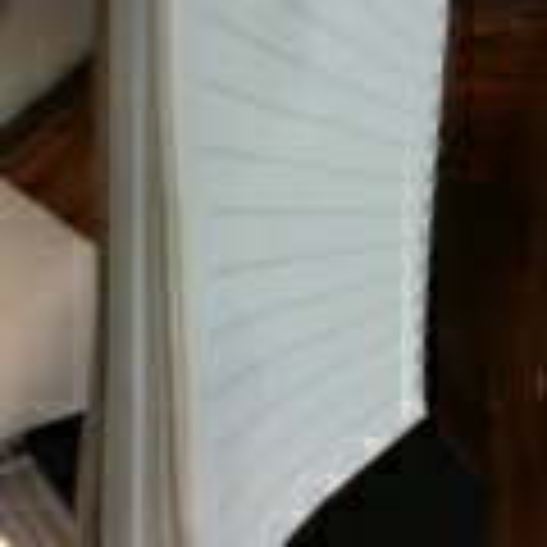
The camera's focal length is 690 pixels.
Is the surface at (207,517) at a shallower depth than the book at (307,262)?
Yes.
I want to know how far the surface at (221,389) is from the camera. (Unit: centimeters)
It's roughly 9.4 cm from the lens.
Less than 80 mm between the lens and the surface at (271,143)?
No.
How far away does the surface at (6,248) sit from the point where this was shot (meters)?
About 0.326 m.
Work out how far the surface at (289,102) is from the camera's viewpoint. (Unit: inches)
4.2 in, roughly.
